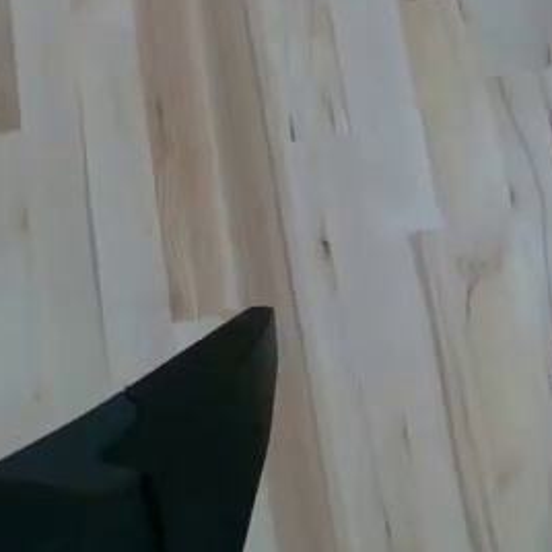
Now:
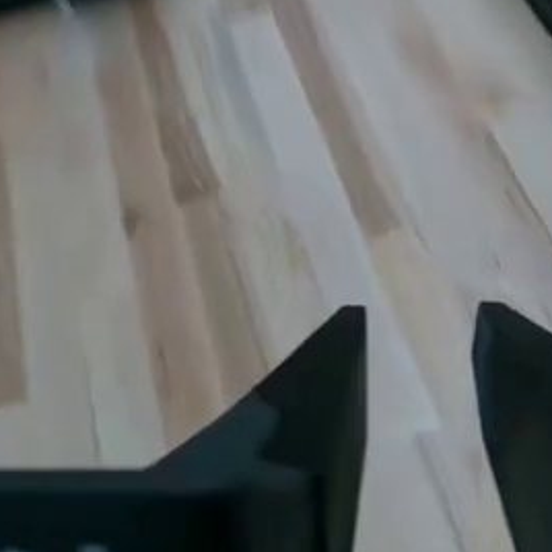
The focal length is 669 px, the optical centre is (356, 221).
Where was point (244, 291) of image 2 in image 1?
[252, 45]
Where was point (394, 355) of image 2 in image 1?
[406, 142]
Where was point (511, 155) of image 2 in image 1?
out of view
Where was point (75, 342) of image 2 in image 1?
[69, 78]
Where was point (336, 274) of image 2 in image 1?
[358, 36]
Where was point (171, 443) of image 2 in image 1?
[162, 199]
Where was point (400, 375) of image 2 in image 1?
[409, 166]
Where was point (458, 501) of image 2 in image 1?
[444, 303]
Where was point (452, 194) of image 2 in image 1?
out of view
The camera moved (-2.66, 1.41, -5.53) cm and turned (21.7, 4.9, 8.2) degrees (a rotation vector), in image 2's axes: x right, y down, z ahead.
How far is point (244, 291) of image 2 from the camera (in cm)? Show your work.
Match in image 1: (252, 45)
Lens distortion: small
Without the rotation = (252, 45) rotated by (-21.7, -4.9, -8.2) degrees = (189, 322)
Parallax in x = 189 - 244 = -55 px
Pixels from centre = 189 - 356 = -167 px
Depth = (focal length * move right - pixels from centre * move ahead) / parallax = (669 * (-2.66) - (-167) * (-5.53)) / (-55) = (-1779.54 - 923.51) / (-55) = -2703.05 / (-55) = 49.1 cm
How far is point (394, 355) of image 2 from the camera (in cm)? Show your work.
Match in image 1: (406, 142)
Lens distortion: small
Without the rotation = (406, 142) rotated by (-21.7, -4.9, -8.2) degrees = (355, 397)
Parallax in y = 397 - 355 = 42 px
Pixels from centre = 397 - 221 = 176 px
Depth = (focal length * move down - pixels from centre * move ahead) / parallax = (669 * 1.41 - 176 * (-5.53)) / 42 = (943.29 - (-973.28)) / 42 = 1916.57 / 42 = 45.6 cm
